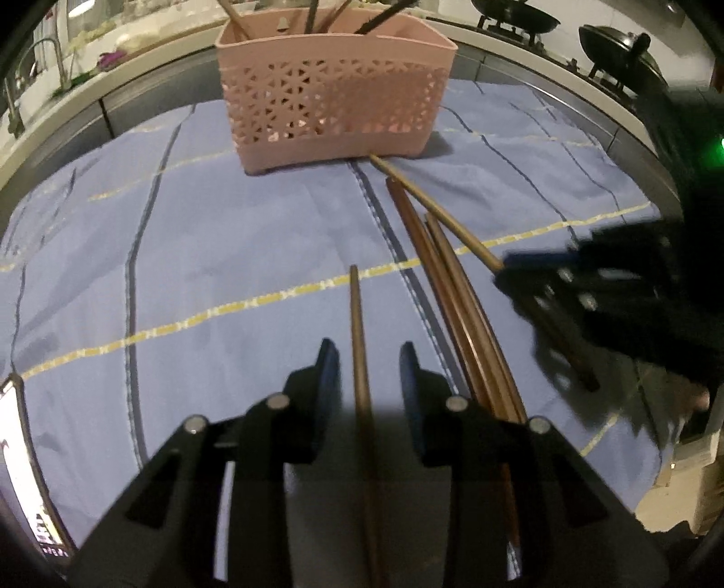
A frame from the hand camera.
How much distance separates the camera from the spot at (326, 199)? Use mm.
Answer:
Approximately 177 millimetres.
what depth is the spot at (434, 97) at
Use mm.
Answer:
I'd say 168 millimetres.
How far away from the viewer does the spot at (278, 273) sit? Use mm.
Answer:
I'd estimate 144 millimetres.
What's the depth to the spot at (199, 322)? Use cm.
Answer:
The spot at (199, 322) sits about 12.2 centimetres away.
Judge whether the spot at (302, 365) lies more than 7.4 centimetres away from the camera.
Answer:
Yes
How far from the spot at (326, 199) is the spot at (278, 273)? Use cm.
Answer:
Close to 6.4 centimetres.
